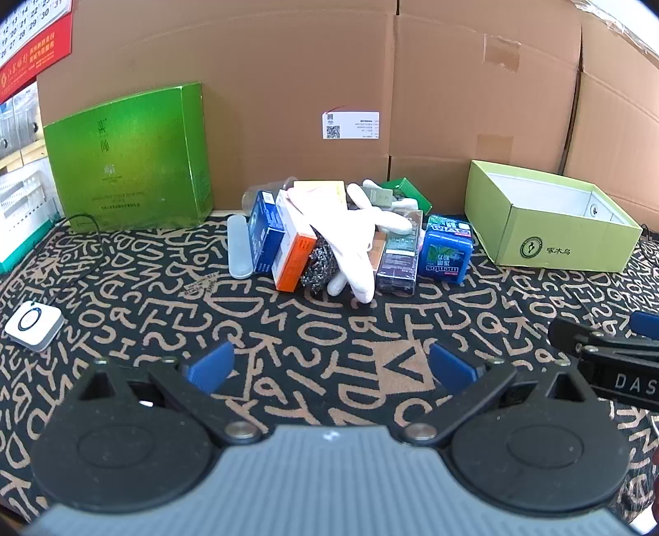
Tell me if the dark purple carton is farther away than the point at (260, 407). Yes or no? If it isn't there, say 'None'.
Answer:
Yes.
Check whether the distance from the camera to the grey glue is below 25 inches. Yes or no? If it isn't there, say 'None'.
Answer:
None
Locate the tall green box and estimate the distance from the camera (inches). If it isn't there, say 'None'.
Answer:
(132, 161), 13.9 inches
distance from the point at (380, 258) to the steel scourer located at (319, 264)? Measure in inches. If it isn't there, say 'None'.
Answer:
2.9 inches.
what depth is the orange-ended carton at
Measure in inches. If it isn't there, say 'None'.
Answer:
11.7 inches.
